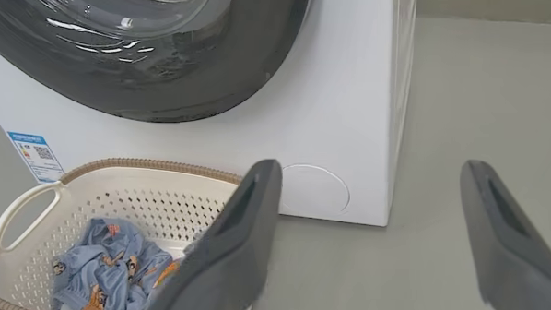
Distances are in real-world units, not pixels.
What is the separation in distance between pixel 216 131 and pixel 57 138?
9.99 inches

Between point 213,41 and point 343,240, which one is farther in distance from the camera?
point 343,240

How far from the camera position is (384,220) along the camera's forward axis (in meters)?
0.616

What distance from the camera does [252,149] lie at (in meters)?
0.595

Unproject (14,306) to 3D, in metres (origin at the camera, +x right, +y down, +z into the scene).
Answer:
(-0.245, 0.142, 0.492)

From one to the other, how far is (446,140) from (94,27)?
558 mm

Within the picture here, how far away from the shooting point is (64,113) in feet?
2.147

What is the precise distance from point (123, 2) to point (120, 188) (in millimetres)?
250

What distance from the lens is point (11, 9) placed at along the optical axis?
0.539 m

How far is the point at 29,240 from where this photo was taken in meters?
0.590

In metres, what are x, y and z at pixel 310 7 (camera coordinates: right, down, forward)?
(0.031, -0.140, 0.428)

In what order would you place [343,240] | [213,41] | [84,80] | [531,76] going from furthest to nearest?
1. [531,76]
2. [343,240]
3. [84,80]
4. [213,41]

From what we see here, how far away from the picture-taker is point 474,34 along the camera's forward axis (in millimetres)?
1033

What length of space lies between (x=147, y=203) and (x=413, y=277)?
1.197 feet

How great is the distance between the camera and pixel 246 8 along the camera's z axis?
1.380 ft

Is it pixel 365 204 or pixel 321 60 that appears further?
pixel 365 204

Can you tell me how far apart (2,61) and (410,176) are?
583mm

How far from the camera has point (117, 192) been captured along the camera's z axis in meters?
0.660

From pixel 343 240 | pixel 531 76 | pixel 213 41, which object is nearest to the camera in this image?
pixel 213 41

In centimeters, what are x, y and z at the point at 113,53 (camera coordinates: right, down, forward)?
(-17.6, -11.2, 52.6)

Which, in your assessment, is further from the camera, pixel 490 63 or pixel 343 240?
pixel 490 63

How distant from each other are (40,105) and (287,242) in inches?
14.84

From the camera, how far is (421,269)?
1.935 feet
